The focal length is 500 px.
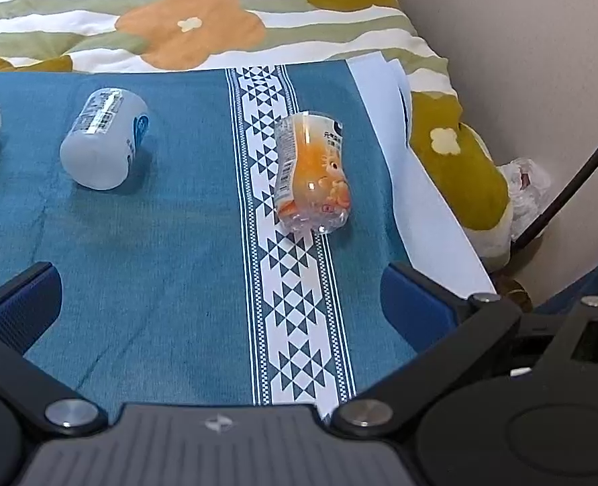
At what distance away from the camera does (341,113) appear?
1.722 ft

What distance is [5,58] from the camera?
0.768 meters

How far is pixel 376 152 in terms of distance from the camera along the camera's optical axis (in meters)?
0.496

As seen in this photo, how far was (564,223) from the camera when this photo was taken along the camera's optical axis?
2.854ft

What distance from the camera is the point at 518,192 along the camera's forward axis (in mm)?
863

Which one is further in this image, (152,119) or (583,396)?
(152,119)

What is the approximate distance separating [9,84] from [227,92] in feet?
0.822

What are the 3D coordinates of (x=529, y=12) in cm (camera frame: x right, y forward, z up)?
(47.9, 84.6, 42.7)

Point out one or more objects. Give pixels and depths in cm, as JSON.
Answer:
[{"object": "white cup", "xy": [105, 139], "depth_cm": 37.4}, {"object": "orange cup", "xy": [310, 174], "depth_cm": 38.8}]

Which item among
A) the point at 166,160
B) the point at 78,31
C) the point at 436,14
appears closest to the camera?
the point at 166,160

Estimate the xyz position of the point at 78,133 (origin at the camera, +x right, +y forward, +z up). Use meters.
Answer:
(-0.178, 0.370, 0.086)

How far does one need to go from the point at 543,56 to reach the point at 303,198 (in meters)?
0.730

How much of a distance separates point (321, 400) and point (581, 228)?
2.329 feet

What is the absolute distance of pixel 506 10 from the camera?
90.7 cm

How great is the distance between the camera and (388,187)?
46.5 cm

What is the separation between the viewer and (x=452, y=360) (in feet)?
0.251

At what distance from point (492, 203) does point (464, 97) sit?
0.507 metres

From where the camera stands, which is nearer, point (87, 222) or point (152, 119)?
point (87, 222)
